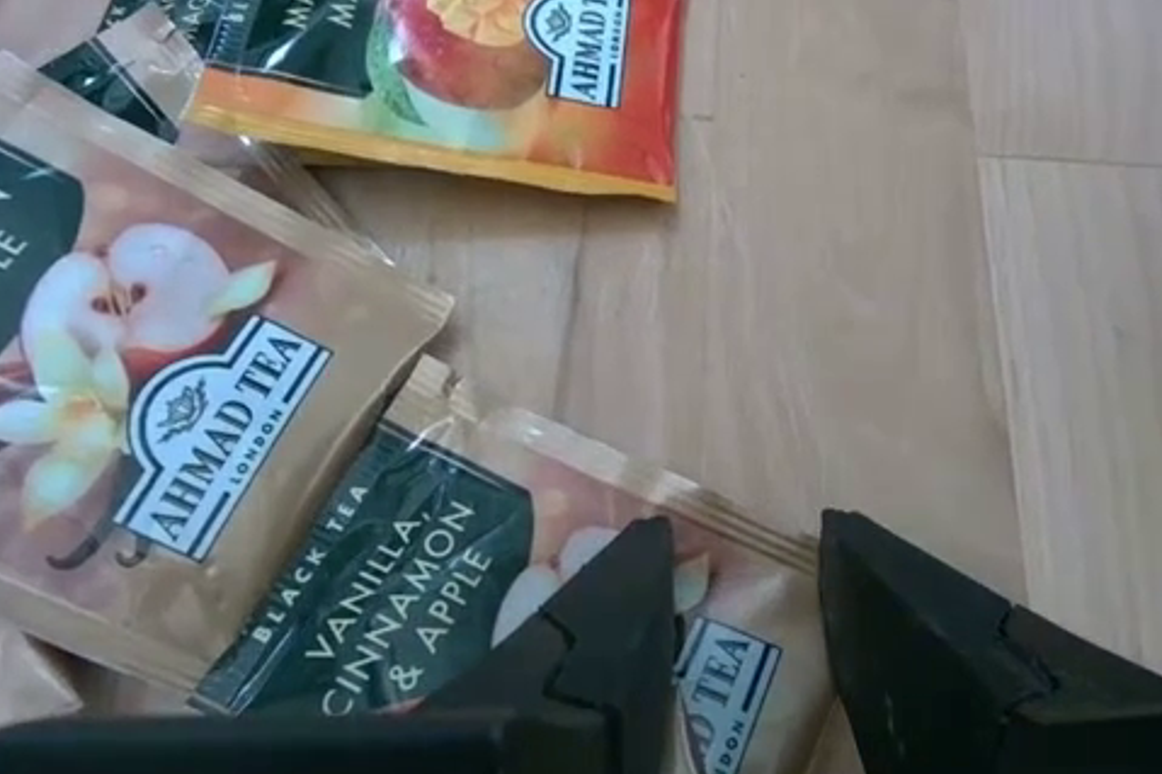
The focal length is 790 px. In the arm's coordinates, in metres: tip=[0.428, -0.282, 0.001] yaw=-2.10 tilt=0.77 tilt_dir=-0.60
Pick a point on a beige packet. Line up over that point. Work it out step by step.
Beige packet: at (151, 413)
Where the gripper would land: (739, 533)
Offset right in the picture ~ -0.078 m
Offset up in the picture ~ 0.013 m
Picture right, in the arm's axes = (cos(yaw), sin(yaw)) = (cos(-2.10), sin(-2.10)) = (-0.505, -0.863)
Picture up, in the arm's axes = (-sin(yaw), cos(yaw)) = (0.863, -0.505)
Move = offset right * picture right + offset up * picture up = -0.078 * (-0.505, -0.863) + 0.013 * (0.863, -0.505) = (0.051, 0.061) m
Target = tip + move = (0.428, -0.282) + (0.051, 0.061) = (0.479, -0.221) m
Length of the move = sqrt(0.051**2 + 0.061**2) = 0.080 m
Already lined up (within 0.02 m)? 0.080 >= 0.02, so no
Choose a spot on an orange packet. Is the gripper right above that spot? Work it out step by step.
Orange packet: at (466, 61)
Where the gripper would land: (739, 533)
Offset right in the picture ~ -0.045 m
Offset up in the picture ~ 0.078 m
Picture right, in the arm's axes = (cos(yaw), sin(yaw)) = (cos(-2.10), sin(-2.10)) = (-0.505, -0.863)
Picture up, in the arm's axes = (-sin(yaw), cos(yaw)) = (0.863, -0.505)
Move = offset right * picture right + offset up * picture up = -0.045 * (-0.505, -0.863) + 0.078 * (0.863, -0.505) = (0.090, -0.001) m
Target = tip + move = (0.428, -0.282) + (0.090, -0.001) = (0.518, -0.283) m
Length of the move = sqrt(0.090**2 + (-0.001)**2) = 0.090 m
Lined up (within 0.02 m)? 0.090 >= 0.02, so no
